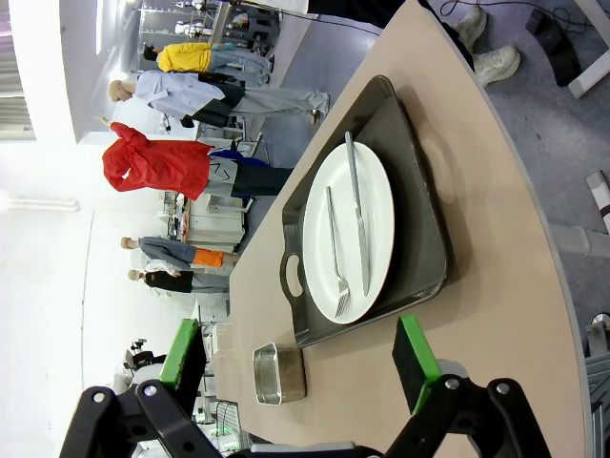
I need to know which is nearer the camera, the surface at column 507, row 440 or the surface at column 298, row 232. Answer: surface at column 507, row 440
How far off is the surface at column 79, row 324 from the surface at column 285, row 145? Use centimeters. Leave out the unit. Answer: 411
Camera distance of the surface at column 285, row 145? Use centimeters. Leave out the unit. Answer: 343
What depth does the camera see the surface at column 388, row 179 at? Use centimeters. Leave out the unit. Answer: 40
